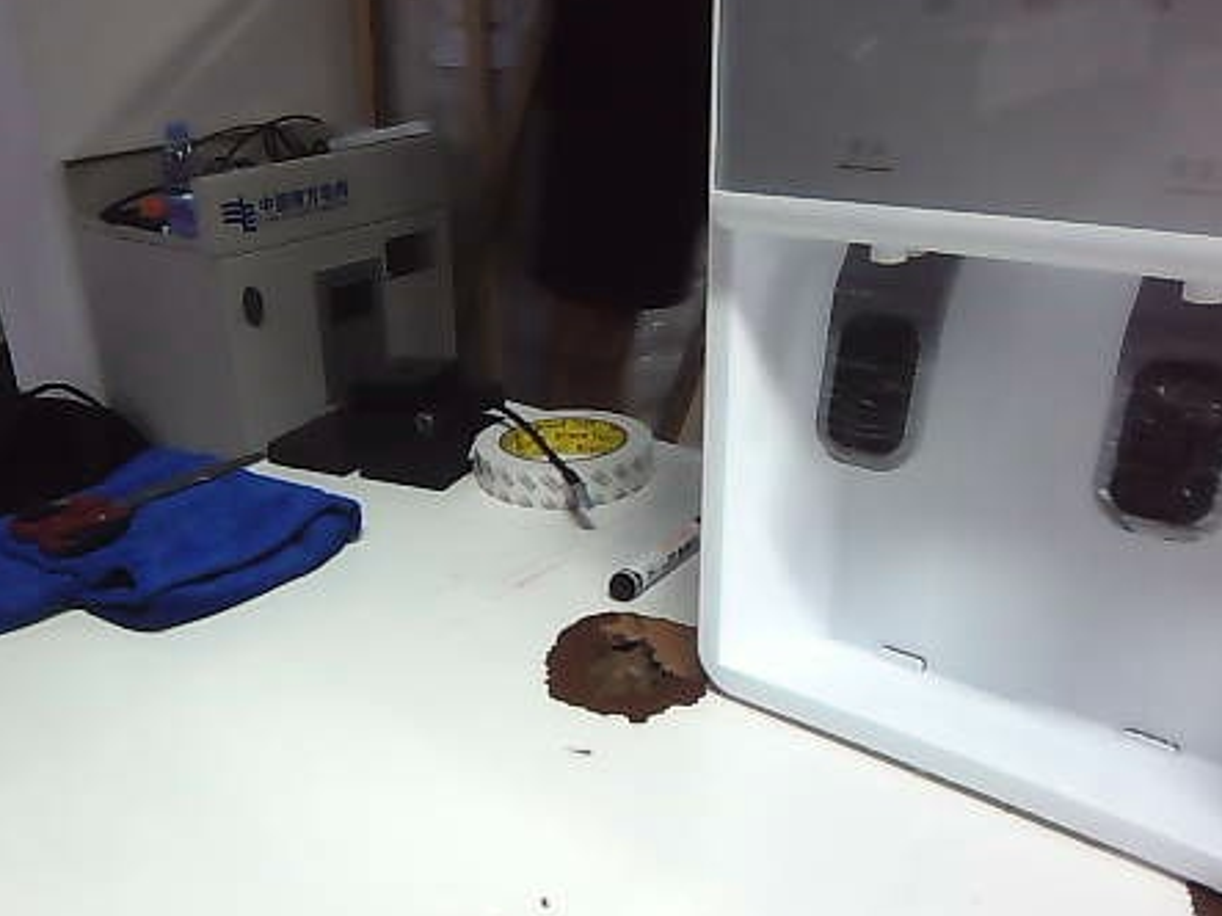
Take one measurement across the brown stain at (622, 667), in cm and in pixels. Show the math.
Physical size ≈ 7.3 cm
Edges: (547, 667), (699, 667)
Size in pixels = 699 - 547 = 152 px
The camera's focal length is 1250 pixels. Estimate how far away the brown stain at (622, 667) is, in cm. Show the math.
Distance = focal length · physical size / size in pixels = 1250 · 7.3 / 152 = 60.0 cm
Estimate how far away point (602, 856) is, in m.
0.483
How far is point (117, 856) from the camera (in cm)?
50.8
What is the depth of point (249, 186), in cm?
192.8
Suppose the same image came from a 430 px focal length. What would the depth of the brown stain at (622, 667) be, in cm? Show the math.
Distance = focal length · physical size / size in pixels = 430 · 7.3 / 152 = 20.7 cm
